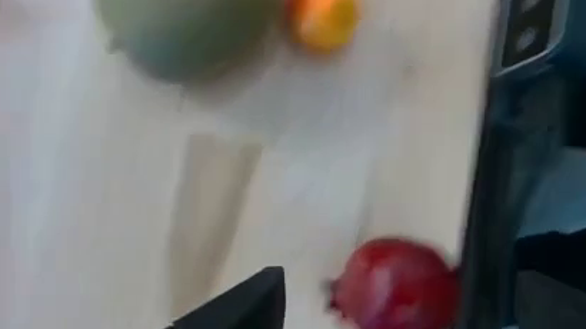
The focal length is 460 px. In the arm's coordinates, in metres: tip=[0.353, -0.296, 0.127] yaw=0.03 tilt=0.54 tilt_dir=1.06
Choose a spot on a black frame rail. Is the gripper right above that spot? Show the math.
Black frame rail: at (485, 238)
Going straight down, the gripper lands at: (310, 278)
Gap right in the picture ≈ 0.087 m
Gap up in the picture ≈ 0.018 m
Picture right, in the arm's axes = (cos(yaw), sin(yaw)) = (cos(0.03), sin(0.03)) = (1.000, 0.030)
Picture up, in the arm's axes = (-sin(yaw), cos(yaw)) = (-0.030, 1.000)
Move = gap right · picture right + gap up · picture up = 0.087 · (1.000, 0.030) + 0.018 · (-0.030, 1.000) = (0.086, 0.021) m
New position = tip + move = (0.353, -0.296) + (0.086, 0.021) = (0.439, -0.275) m
Distance to move = √(0.086² + 0.021²) = 0.089 m
Lined up (within 0.02 m)? 0.089 ≥ 0.02, so no
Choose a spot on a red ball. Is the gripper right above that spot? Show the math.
Red ball: at (395, 292)
Going straight down, the gripper lands at: (310, 278)
Gap right in the picture ≈ 0.024 m
Gap up in the picture ≈ -0.005 m
Picture right, in the arm's axes = (cos(yaw), sin(yaw)) = (cos(0.03), sin(0.03)) = (1.000, 0.030)
Picture up, in the arm's axes = (-sin(yaw), cos(yaw)) = (-0.030, 1.000)
Move = gap right · picture right + gap up · picture up = 0.024 · (1.000, 0.030) + (-0.005) · (-0.030, 1.000) = (0.024, -0.004) m
New position = tip + move = (0.353, -0.296) + (0.024, -0.004) = (0.377, -0.300) m
Distance to move = √(0.024² + (-0.004)²) = 0.024 m
Lined up (within 0.02 m)? 0.024 ≥ 0.02, so no
